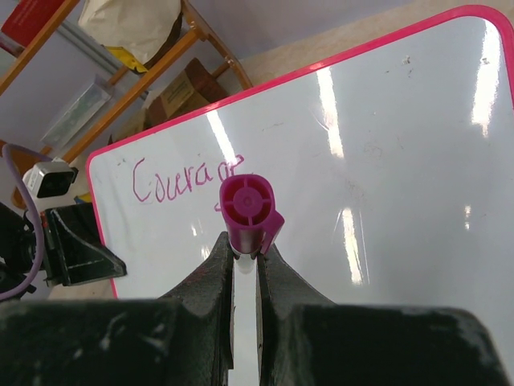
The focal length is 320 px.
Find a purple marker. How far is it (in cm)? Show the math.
Position in the image: (254, 223)
Edges: (224, 221), (275, 206)
Size in pixels = sqrt((275 - 224)^2 + (221 - 206)^2) = 53 px
Physical size: about 1.2 cm
Distance from the camera = focal length * physical size / size in pixels = 320 * 1.2 / 53 = 7.2 cm
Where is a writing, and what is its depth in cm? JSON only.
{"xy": [165, 188], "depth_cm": 32.2}
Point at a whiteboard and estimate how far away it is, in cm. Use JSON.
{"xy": [381, 144], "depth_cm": 20.9}
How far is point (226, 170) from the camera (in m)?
0.278
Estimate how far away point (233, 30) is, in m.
0.640
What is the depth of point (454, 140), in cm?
18.7
